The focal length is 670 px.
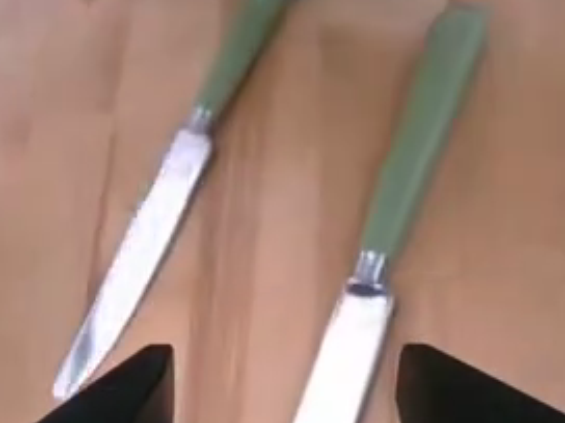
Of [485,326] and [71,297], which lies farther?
[71,297]

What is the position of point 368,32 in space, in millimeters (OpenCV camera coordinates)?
(32, -69, 269)

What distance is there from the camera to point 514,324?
8.14 inches

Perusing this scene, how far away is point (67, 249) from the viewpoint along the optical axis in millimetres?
276

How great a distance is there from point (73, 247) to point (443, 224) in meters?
0.148

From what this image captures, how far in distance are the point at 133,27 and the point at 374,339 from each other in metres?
0.188

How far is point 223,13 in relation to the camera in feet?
0.983

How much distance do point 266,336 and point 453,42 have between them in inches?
4.93

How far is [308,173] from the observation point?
0.252 m

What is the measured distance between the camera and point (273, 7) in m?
0.290

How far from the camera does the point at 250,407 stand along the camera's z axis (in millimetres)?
222

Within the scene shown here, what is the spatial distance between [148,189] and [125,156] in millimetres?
23

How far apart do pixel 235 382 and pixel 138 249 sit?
2.72 inches

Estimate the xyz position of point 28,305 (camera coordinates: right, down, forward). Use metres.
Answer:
(-0.106, 0.039, 0.271)

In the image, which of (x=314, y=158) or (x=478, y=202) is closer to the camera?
(x=478, y=202)

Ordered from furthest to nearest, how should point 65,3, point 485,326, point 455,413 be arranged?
1. point 65,3
2. point 485,326
3. point 455,413

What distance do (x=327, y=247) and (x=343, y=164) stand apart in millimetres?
32

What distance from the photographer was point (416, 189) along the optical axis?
23.4cm

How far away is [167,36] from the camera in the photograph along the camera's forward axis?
12.04 inches

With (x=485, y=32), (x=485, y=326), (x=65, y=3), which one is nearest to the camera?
(x=485, y=326)

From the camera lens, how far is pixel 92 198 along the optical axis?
0.282 m

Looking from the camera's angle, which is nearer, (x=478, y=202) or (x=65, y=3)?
(x=478, y=202)

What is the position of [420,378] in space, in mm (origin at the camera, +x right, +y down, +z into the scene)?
(19, 24, 95)
